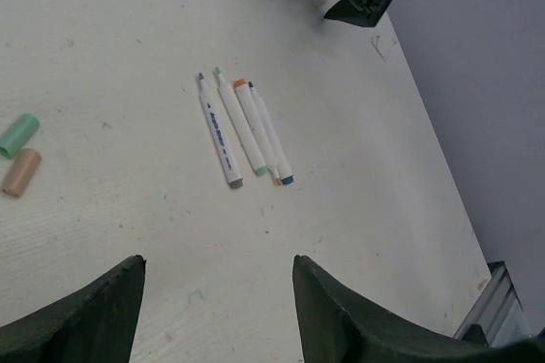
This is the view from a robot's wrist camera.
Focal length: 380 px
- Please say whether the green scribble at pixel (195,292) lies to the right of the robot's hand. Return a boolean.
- False
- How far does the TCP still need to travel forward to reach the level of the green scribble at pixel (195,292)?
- 6.1 cm
